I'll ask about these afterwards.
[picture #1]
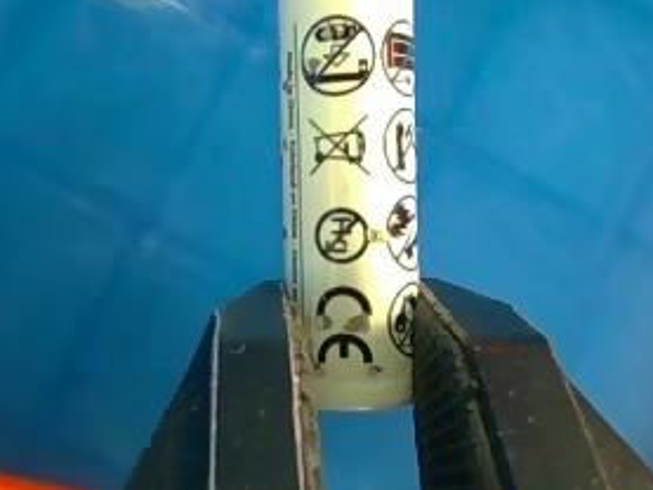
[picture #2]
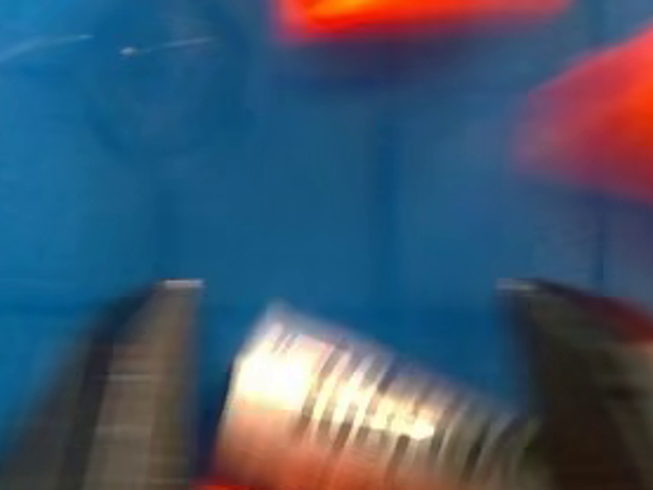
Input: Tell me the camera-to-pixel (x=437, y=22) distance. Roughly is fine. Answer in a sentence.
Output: From where the picture was taken, pixel (x=437, y=22) is about 122mm away.
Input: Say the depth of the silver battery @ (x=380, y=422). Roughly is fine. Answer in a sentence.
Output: From the lens, the silver battery @ (x=380, y=422) is about 109mm away.
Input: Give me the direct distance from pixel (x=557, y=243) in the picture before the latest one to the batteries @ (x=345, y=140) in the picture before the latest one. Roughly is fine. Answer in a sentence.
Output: distance from pixel (x=557, y=243) in the picture before the latest one to the batteries @ (x=345, y=140) in the picture before the latest one is roughly 39mm
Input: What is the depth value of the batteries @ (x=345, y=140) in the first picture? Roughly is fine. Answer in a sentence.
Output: The z-distance from the camera to the batteries @ (x=345, y=140) in the first picture is 98mm.
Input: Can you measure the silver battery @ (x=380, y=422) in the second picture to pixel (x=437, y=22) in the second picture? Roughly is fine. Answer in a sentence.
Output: The vector from the silver battery @ (x=380, y=422) in the second picture to pixel (x=437, y=22) in the second picture has a length of 52mm.
